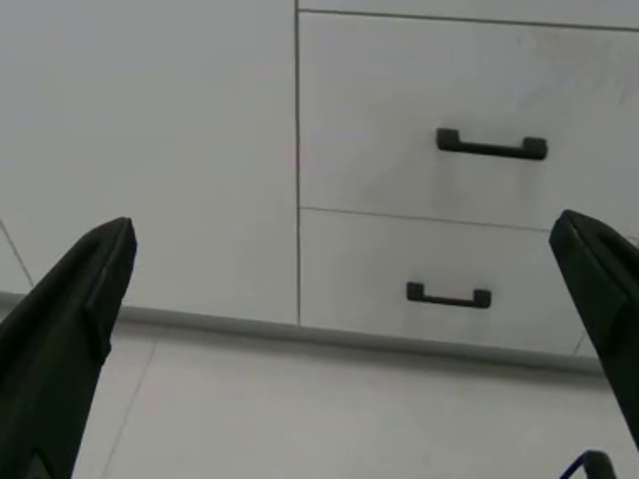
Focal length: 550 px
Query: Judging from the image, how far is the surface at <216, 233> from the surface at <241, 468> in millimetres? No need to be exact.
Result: 311 millimetres.
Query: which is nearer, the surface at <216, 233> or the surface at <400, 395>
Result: The surface at <216, 233>.
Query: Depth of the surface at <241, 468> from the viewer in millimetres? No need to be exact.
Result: 707 millimetres.
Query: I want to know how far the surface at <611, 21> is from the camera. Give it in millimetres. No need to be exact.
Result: 454 millimetres.
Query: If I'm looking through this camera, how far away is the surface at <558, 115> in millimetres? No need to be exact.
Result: 511 millimetres.
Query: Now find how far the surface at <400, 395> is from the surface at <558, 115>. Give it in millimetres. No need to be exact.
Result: 446 millimetres.
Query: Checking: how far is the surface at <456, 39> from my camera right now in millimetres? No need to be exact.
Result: 478 millimetres.
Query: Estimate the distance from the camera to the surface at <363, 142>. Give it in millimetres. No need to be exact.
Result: 553 millimetres.
